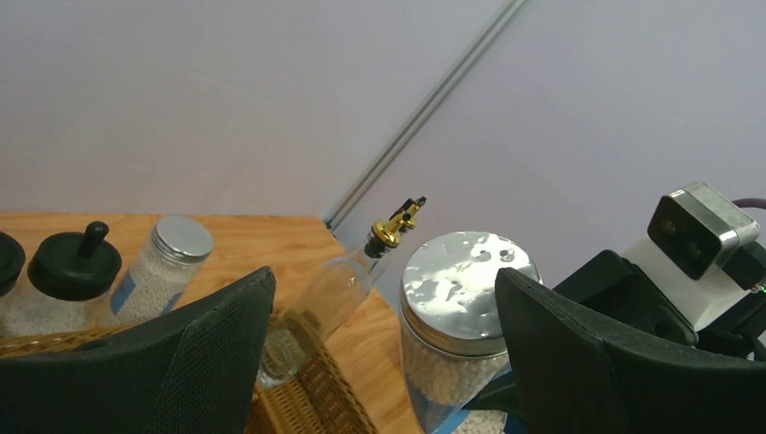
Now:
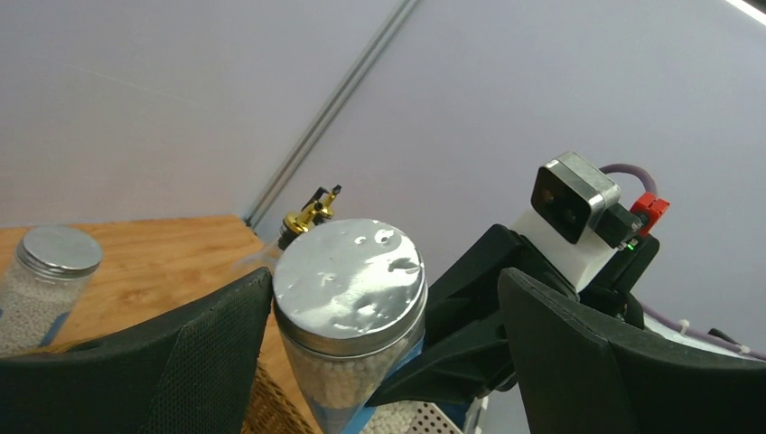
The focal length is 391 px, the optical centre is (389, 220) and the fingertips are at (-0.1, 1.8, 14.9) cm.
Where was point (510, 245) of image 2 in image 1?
[622, 273]
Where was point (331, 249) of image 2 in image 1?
[455, 257]
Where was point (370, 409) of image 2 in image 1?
[465, 411]
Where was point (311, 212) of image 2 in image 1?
[399, 222]
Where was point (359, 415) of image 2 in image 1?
[455, 415]
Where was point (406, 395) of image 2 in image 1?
[498, 405]
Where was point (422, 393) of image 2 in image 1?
[512, 406]
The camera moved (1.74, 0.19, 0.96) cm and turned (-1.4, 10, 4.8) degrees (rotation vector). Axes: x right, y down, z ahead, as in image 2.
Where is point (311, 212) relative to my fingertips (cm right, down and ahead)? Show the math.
Same point in image 1: (399, 222)
Lens distortion: small
With the camera's turn undone = (399, 222) rotated by (1.4, -10, -4.8) degrees = (330, 214)
Shift in x = 330 − 311 = 19 px
Pixels from centre = 330 − 389 = -59 px
Depth = (focal length × move right − pixels from centre × move ahead) / shift = (391 × 1.74 − (-59) × 0.96) / 19 = (680.34 − (-56.64)) / 19 = 736.98 / 19 = 38.8 cm
Right of the camera = (x − centre x) × depth / focal length = (311 − 389) × 38.8 / 391 = -7.7 cm
Down from the camera = (y − centre y) × depth / focal length = (212 − 220) × 38.8 / 391 = -0.8 cm
From the fingertips = (right, down, depth) − fingertips = (-7.7, -0.8, 38.8) − (-0.1, 1.8, 14.9) = (-7.6, -2.6, 23.9) cm
Between the fingers? no
